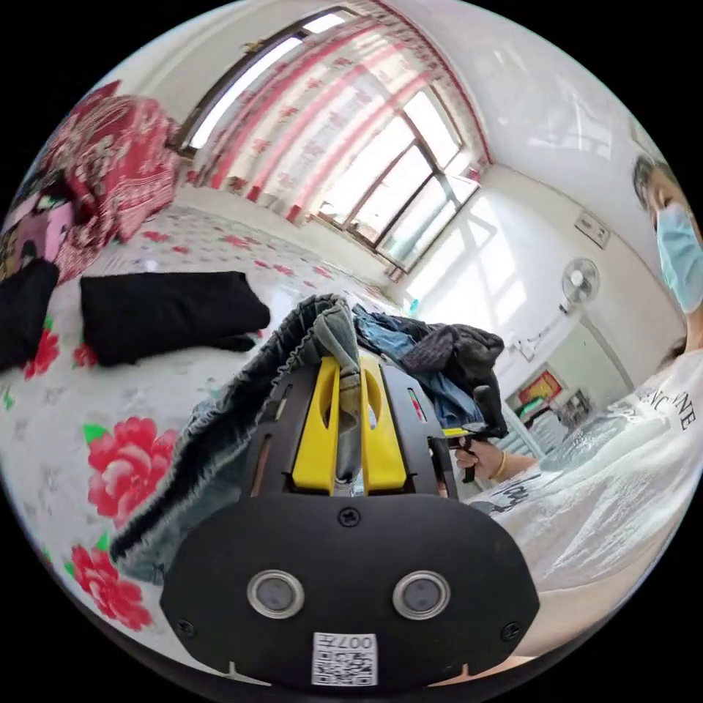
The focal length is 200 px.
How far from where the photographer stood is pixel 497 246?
1.838 m

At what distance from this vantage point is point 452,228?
211.4 cm

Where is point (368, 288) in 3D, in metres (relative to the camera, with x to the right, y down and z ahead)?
(0.170, -0.787, 2.256)

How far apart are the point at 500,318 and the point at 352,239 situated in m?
1.850

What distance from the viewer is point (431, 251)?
2307 millimetres

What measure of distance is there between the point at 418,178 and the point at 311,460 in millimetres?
2981

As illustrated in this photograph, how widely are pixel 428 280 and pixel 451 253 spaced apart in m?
0.453

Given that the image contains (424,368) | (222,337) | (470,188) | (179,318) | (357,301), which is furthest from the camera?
(470,188)

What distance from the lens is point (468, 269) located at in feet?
6.866

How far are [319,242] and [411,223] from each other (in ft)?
4.422

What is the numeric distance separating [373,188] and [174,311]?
2332mm

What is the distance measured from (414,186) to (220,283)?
8.661ft

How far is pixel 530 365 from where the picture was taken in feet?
6.020

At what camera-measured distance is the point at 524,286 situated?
1.735 m

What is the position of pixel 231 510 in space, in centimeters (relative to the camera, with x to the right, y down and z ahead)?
(-3.6, 4.5, 4.4)

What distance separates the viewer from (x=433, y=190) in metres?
1.974

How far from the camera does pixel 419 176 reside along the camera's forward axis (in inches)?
73.08

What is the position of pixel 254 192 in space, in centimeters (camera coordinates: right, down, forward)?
(-71.5, -118.2, 109.2)

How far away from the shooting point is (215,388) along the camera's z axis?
1.124ft

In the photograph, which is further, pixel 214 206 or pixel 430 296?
pixel 430 296

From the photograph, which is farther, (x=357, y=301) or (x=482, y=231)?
(x=482, y=231)

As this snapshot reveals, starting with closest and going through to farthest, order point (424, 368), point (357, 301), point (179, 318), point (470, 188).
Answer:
point (179, 318) < point (424, 368) < point (357, 301) < point (470, 188)

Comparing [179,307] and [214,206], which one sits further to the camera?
[214,206]
